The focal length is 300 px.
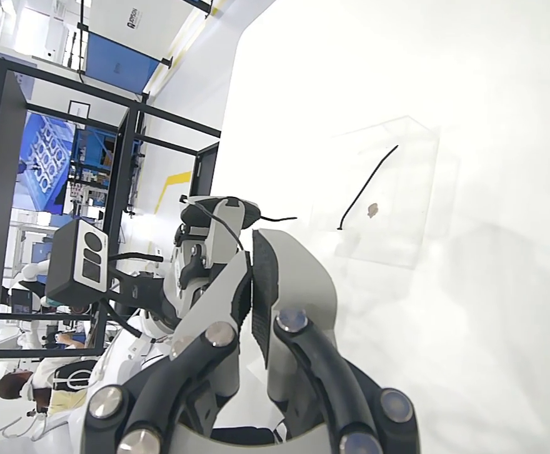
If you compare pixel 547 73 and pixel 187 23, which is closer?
pixel 547 73

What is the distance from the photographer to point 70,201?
3.327 metres

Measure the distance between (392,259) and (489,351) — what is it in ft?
0.318

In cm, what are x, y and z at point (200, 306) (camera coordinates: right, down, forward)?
(-2.6, 2.8, 9.7)

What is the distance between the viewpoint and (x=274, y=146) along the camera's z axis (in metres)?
0.473

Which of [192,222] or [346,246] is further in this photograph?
[346,246]

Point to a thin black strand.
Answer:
(363, 188)

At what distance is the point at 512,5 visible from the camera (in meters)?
0.228

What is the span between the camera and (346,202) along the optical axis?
33.3cm

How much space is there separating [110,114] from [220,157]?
3.998 meters

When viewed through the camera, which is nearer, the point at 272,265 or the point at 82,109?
the point at 272,265

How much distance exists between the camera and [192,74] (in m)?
3.234

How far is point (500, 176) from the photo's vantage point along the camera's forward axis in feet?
0.716

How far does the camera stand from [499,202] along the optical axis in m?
0.216

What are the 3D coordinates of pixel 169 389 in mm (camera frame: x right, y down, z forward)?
(-25, 38, 67)

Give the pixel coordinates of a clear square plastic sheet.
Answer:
(420, 154)

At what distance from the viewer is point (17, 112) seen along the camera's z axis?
837 mm

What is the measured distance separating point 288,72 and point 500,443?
0.492 metres

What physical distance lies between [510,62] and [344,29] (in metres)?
0.225
